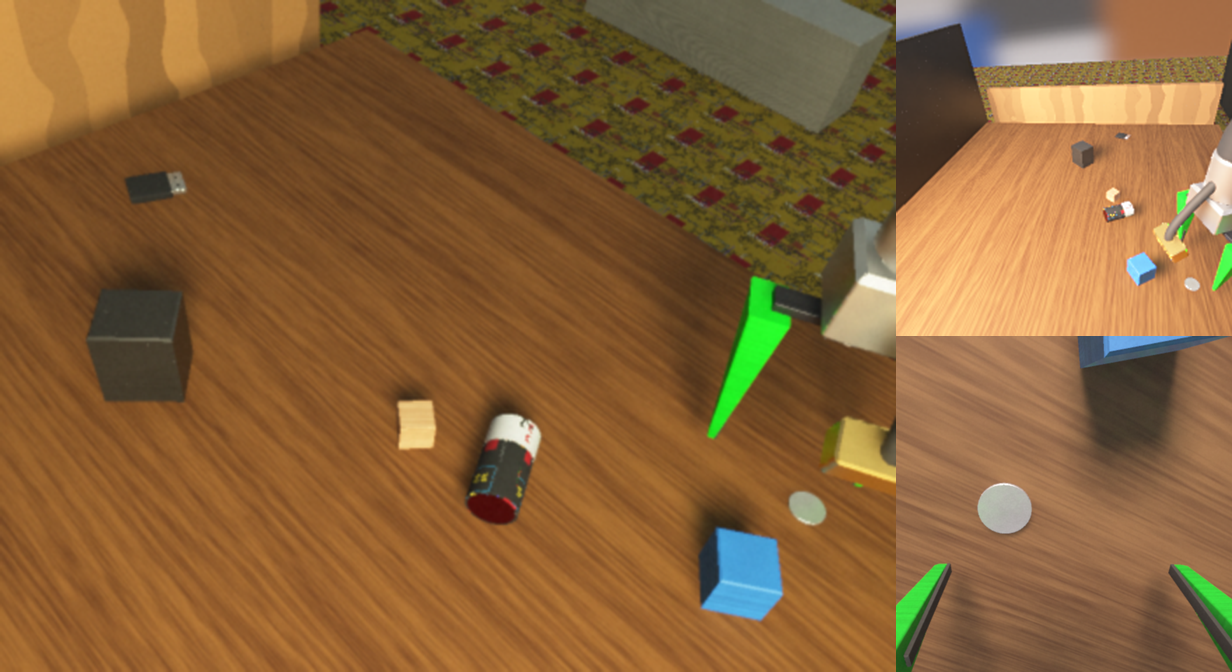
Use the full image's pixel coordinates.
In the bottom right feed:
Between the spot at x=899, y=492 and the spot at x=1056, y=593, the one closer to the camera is the spot at x=899, y=492.
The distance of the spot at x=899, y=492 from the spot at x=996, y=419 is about 53 mm.
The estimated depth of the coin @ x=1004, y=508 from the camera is 115 mm.
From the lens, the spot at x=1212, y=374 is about 108 mm away.
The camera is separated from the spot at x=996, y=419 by 102 mm.
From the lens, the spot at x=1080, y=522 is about 124 mm away.
